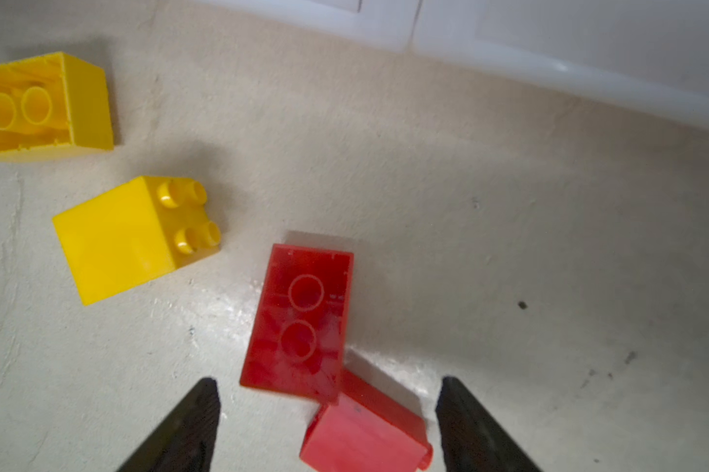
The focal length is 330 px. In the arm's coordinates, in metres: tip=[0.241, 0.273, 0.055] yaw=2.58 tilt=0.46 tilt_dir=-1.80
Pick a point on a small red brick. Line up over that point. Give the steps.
Small red brick: pixel (364, 447)
Where the gripper would land: (333, 373)
Offset right in the picture ≈ 0.010 m
Offset up in the picture ≈ -0.034 m
Picture right, in the arm's axes = (cos(yaw), sin(yaw)) = (cos(2.58), sin(2.58)) = (-0.846, 0.533)
Picture up, in the arm's axes = (-sin(yaw), cos(yaw)) = (-0.533, -0.846)
Move = offset right × picture right + offset up × picture up = 0.010 × (-0.846, 0.533) + (-0.034) × (-0.533, -0.846) = (0.010, 0.034) m
Target = tip + move = (0.241, 0.273) + (0.010, 0.034) = (0.251, 0.307) m
Length of the move = √(0.010² + 0.034²) = 0.035 m
Already lined up (within 0.02 m)? 0.035 ≥ 0.02, so no
